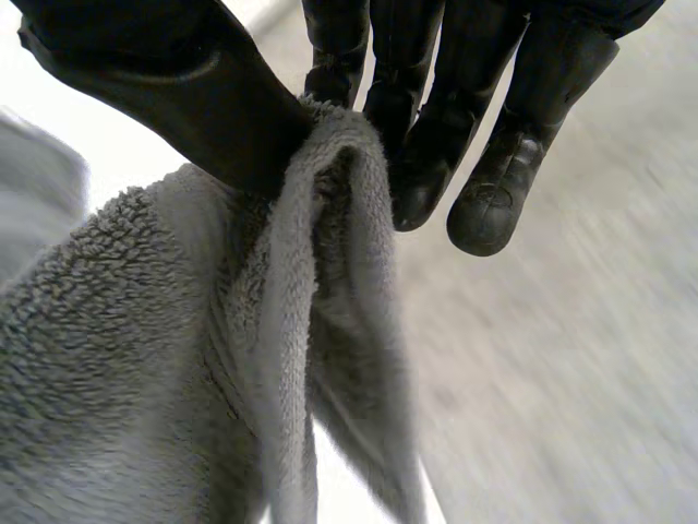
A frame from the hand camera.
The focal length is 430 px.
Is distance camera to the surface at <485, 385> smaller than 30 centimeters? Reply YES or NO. NO
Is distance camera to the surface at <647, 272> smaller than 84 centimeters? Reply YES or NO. YES
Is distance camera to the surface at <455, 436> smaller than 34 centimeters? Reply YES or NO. NO
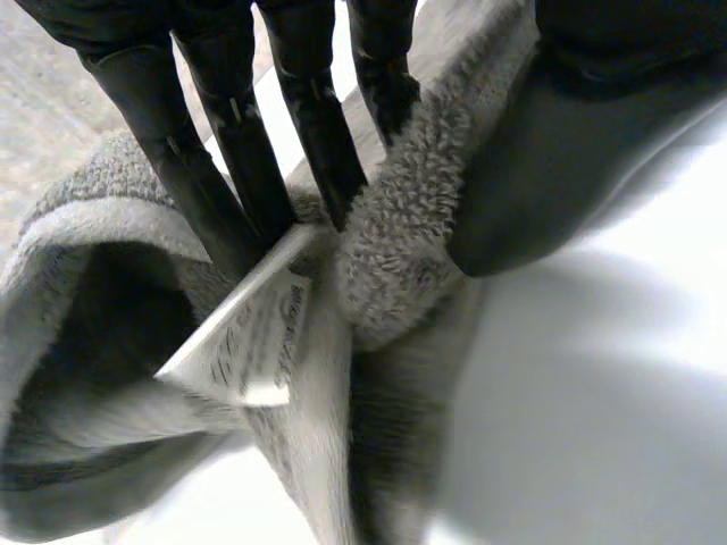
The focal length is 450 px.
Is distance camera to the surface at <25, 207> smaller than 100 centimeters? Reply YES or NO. YES
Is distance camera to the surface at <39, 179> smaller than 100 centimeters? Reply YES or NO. YES
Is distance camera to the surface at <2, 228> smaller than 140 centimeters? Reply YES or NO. YES
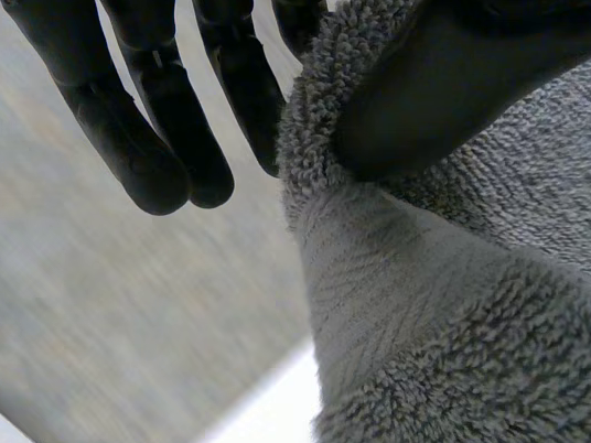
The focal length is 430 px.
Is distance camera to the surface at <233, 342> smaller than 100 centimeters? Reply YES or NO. YES
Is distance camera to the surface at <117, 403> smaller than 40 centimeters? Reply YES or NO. NO
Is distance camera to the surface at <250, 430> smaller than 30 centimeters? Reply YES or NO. NO
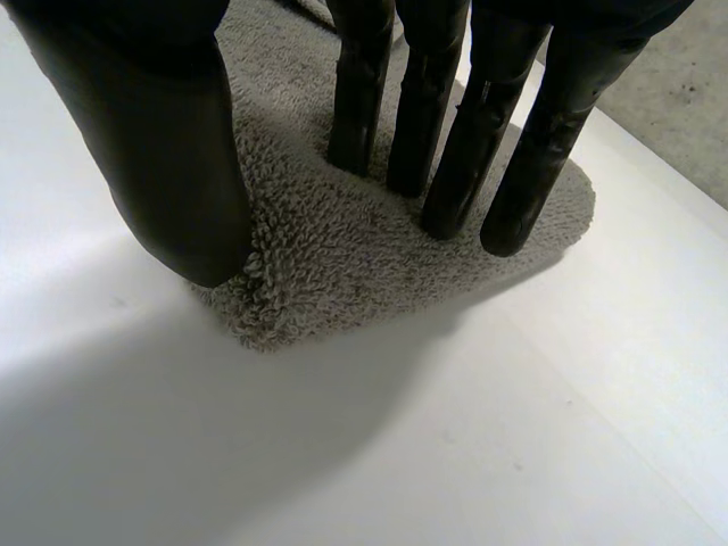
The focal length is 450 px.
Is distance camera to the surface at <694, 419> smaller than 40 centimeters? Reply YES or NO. YES
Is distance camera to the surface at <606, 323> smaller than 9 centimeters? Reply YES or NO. NO
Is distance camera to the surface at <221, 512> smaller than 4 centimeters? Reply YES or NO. NO
